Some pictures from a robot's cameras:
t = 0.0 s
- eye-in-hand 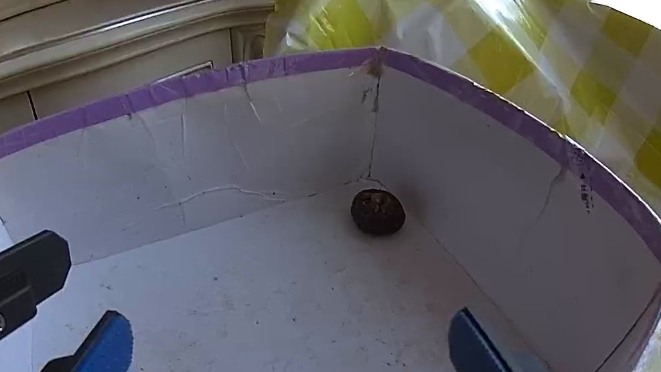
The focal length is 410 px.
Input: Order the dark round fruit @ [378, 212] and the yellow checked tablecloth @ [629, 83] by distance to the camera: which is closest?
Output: The dark round fruit, it seems.
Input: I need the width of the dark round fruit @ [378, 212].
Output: The dark round fruit @ [378, 212]: about 4.1 cm.
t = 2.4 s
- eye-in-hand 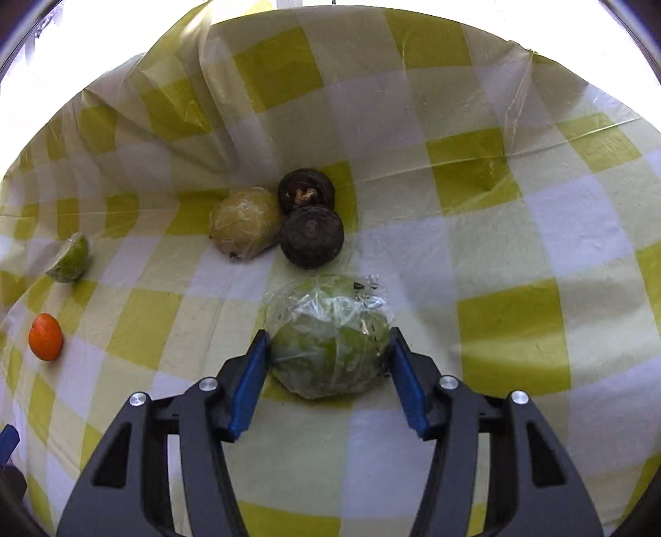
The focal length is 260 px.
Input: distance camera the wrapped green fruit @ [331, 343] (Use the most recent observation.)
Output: Approximately 9.3 cm.
